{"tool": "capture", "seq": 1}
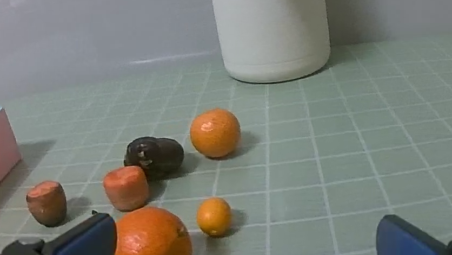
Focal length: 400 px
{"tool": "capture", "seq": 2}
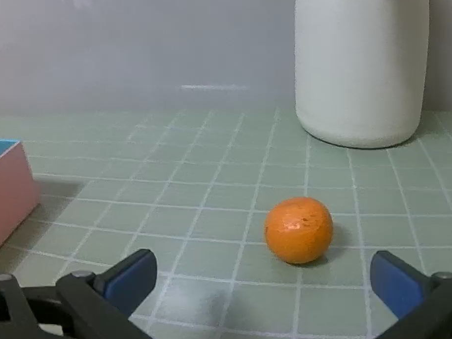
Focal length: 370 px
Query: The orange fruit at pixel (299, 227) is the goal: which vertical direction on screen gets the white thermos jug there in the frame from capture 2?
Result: Down
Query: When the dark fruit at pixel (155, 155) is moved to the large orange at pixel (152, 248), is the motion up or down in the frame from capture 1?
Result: Down
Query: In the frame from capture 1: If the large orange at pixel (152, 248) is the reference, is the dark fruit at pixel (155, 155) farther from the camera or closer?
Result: Farther
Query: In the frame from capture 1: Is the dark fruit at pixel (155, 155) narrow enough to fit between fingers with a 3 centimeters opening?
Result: No
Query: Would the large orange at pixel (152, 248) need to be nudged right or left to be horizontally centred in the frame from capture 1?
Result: Right
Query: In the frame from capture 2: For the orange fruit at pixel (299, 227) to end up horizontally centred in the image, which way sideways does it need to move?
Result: Left
